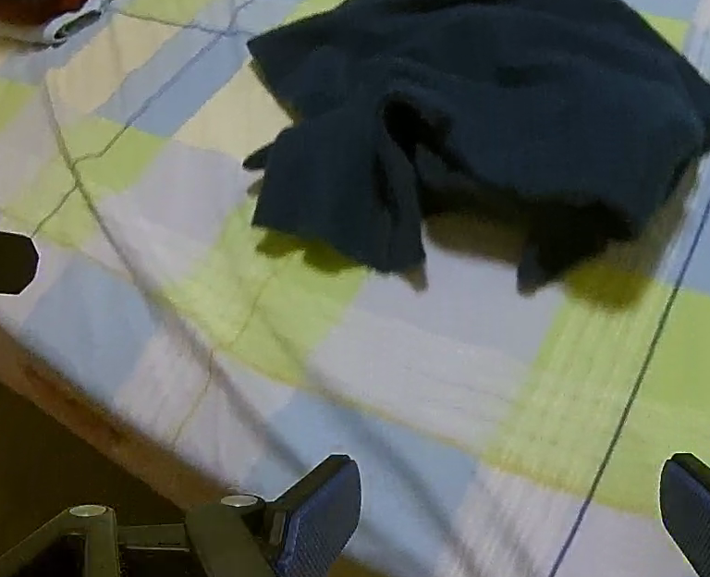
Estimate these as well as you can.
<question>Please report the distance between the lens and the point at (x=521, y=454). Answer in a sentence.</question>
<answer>The z-distance from the camera to the point at (x=521, y=454) is 41.8cm.</answer>
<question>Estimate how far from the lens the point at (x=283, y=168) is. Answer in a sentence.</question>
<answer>The distance from the camera to the point at (x=283, y=168) is 57.0cm.</answer>
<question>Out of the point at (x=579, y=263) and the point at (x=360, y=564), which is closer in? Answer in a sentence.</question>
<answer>Of the two, the point at (x=579, y=263) and the point at (x=360, y=564), the one nearest the camera is the point at (x=360, y=564).</answer>
